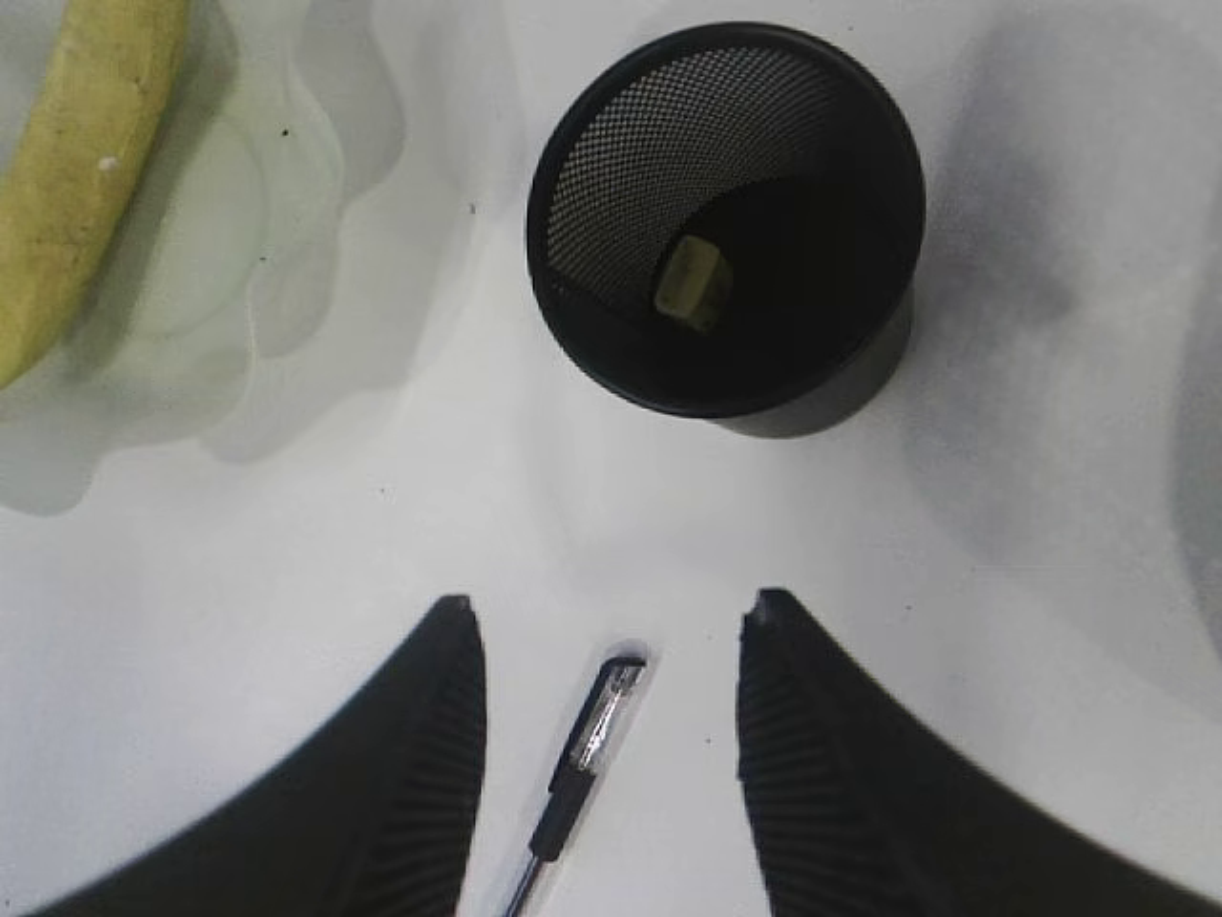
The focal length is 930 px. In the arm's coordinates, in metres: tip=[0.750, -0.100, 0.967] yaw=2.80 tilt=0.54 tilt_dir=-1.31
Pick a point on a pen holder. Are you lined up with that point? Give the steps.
Pen holder: at (728, 214)
Going straight down, the gripper lands at: (778, 513)
Gap right in the picture ≈ -0.014 m
Gap up in the picture ≈ 0.092 m
Picture right, in the arm's axes = (cos(yaw), sin(yaw)) = (cos(2.80), sin(2.80)) = (-0.942, 0.335)
Picture up, in the arm's axes = (-sin(yaw), cos(yaw)) = (-0.335, -0.942)
Move = gap right × picture right + gap up × picture up = -0.014 × (-0.942, 0.335) + 0.092 × (-0.335, -0.942) = (-0.018, -0.091) m
Goal = tip + move = (0.750, -0.100) + (-0.018, -0.091) = (0.732, -0.191) m
Distance to move = √((-0.018)² + (-0.091)²) = 0.093 m
Lined up (within 0.02 m)? 0.093 ≥ 0.02, so no
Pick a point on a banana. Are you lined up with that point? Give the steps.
Banana: at (69, 180)
Going straight down, the gripper lands at: (778, 513)
Gap right in the picture ≈ -0.245 m
Gap up in the picture ≈ 0.117 m
Picture right, in the arm's axes = (cos(yaw), sin(yaw)) = (cos(2.80), sin(2.80)) = (-0.942, 0.335)
Picture up, in the arm's axes = (-sin(yaw), cos(yaw)) = (-0.335, -0.942)
Move = gap right × picture right + gap up × picture up = -0.245 × (-0.942, 0.335) + 0.117 × (-0.335, -0.942) = (0.192, -0.192) m
Goal = tip + move = (0.750, -0.100) + (0.192, -0.192) = (0.942, -0.292) m
Distance to move = √(0.192² + (-0.192)²) = 0.272 m
Lined up (within 0.02 m)? 0.272 ≥ 0.02, so no
